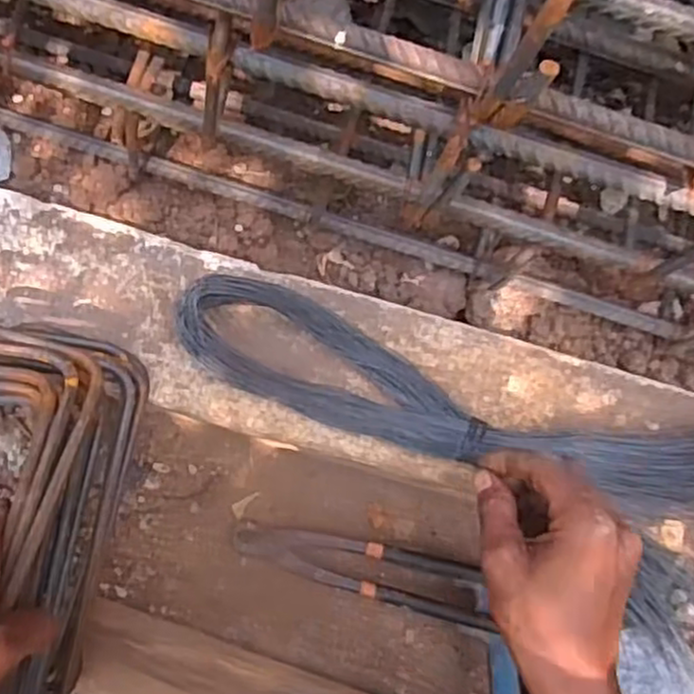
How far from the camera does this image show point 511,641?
404 mm

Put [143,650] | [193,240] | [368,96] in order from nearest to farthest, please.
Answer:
1. [368,96]
2. [143,650]
3. [193,240]

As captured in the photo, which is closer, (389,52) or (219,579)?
(389,52)

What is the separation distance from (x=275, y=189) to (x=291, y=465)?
0.228 metres

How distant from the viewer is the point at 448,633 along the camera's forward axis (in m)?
0.588

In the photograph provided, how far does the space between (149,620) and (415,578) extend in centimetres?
21.7

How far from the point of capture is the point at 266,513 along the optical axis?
1.921 ft

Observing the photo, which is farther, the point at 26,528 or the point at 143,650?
the point at 143,650

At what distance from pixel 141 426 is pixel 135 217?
0.545 feet

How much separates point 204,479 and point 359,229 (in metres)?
0.233

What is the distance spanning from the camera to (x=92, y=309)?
0.525 meters

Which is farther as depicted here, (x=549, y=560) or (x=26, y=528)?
(x=549, y=560)

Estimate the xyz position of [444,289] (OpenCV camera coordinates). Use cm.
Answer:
(7.4, -4.5, 60.4)

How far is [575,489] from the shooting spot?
0.417 m

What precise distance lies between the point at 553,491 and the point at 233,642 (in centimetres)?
28.8

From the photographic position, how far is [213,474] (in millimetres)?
579

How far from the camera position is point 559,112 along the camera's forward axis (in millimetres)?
349

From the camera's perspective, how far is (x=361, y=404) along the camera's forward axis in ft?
1.682

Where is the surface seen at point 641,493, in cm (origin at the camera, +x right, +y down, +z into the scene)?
(20.2, 10.5, 54.3)

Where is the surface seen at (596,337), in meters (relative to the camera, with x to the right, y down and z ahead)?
(0.185, -0.005, 0.593)

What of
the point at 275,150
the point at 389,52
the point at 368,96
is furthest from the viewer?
the point at 275,150

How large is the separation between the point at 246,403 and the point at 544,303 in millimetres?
246

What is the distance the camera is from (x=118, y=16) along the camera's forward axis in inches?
14.21
